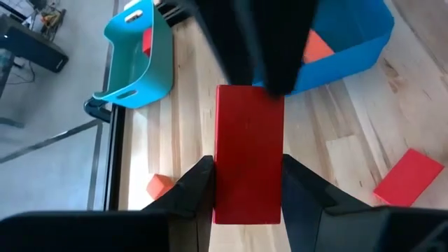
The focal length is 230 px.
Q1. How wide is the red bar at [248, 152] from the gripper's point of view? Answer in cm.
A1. 2.9

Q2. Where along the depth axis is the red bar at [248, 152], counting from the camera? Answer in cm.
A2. 9.5

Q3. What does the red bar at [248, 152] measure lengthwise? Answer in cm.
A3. 5.8

